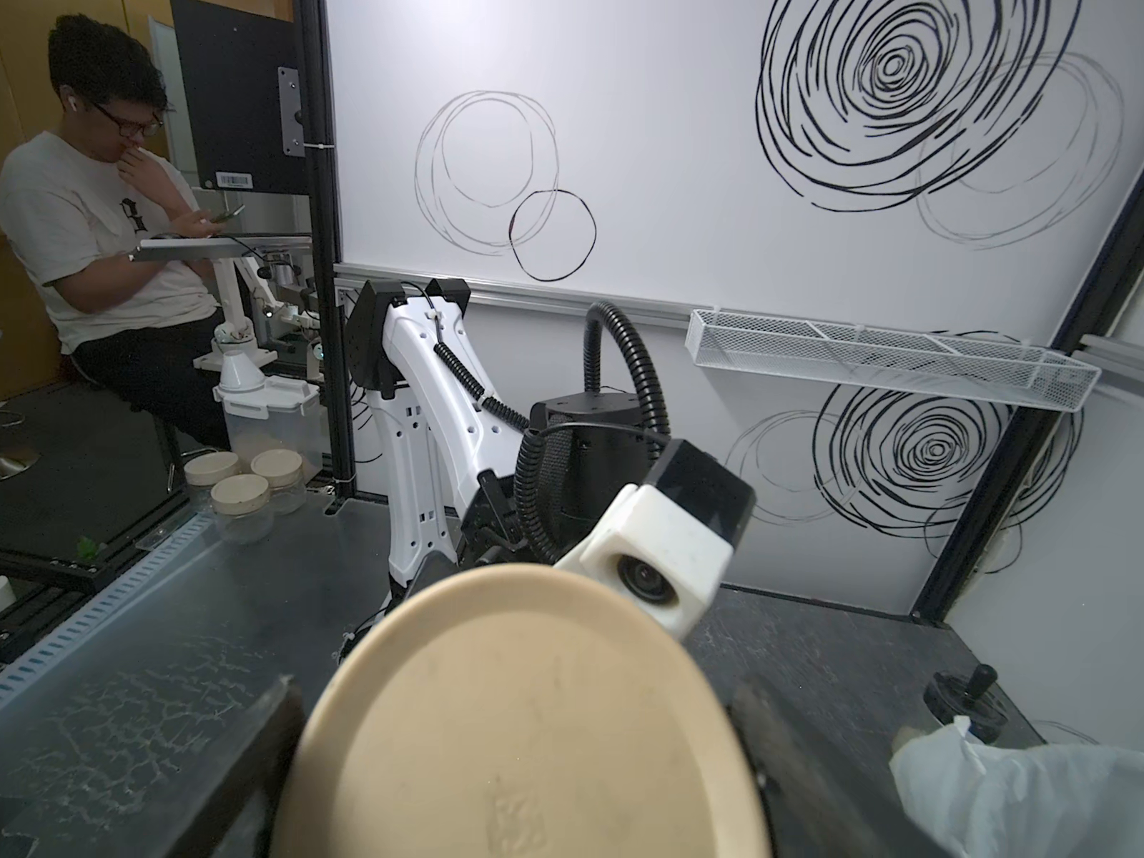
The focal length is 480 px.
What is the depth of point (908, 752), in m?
0.301
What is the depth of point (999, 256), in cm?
60.4
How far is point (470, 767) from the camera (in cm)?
8.4
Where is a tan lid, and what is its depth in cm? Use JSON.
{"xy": [511, 727], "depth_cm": 8.7}
